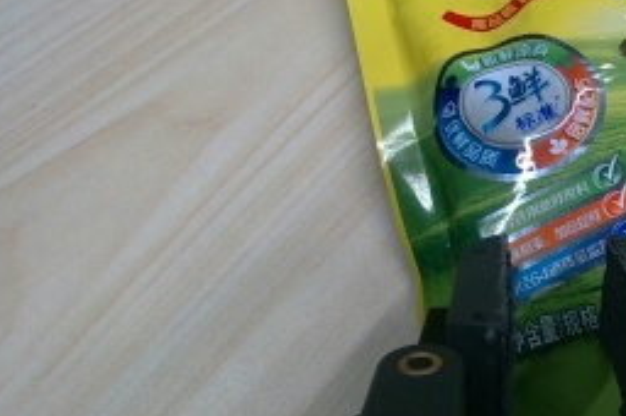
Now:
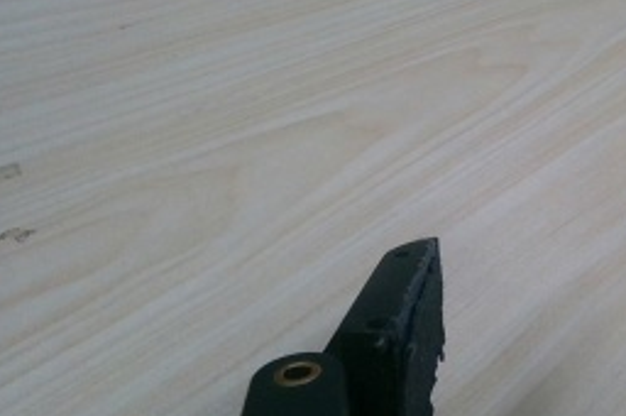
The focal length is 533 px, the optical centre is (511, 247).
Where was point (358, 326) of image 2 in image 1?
on the gripper
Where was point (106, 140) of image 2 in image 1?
out of view
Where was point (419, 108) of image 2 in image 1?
[272, 67]
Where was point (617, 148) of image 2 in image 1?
hidden
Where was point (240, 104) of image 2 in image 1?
[15, 117]
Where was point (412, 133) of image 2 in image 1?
[265, 110]
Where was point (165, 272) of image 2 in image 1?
out of view
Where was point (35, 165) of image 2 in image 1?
out of view
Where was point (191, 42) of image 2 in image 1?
out of view
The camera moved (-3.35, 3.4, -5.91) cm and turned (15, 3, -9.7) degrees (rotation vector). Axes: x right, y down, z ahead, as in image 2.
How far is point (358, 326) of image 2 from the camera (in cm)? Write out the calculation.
Match in image 1: it moves with the camera, so can't triangulate
Depth by eye ≈ 7.2 cm
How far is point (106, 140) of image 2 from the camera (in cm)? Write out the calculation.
Match in image 1: out of view, so can't triangulate
Depth by eye ≈ 18.1 cm
